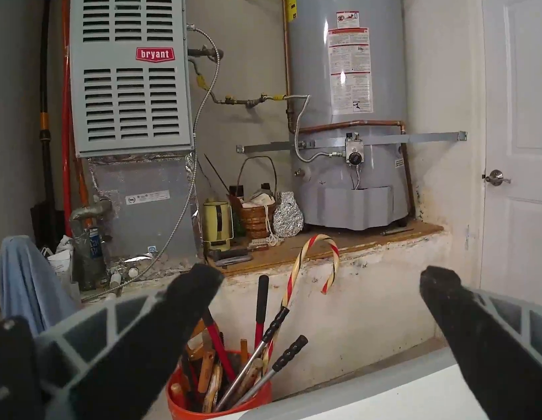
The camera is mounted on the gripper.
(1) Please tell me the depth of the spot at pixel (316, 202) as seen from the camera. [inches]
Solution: 60.1in from the camera.
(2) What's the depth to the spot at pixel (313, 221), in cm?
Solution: Depth: 157.3cm.
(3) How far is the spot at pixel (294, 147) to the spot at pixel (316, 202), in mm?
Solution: Best guess: 285mm.
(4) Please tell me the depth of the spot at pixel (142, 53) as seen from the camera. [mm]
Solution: It's roughly 980mm from the lens.
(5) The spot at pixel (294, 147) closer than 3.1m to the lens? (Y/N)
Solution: Y
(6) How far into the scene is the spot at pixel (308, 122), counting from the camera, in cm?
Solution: Depth: 147.1cm.
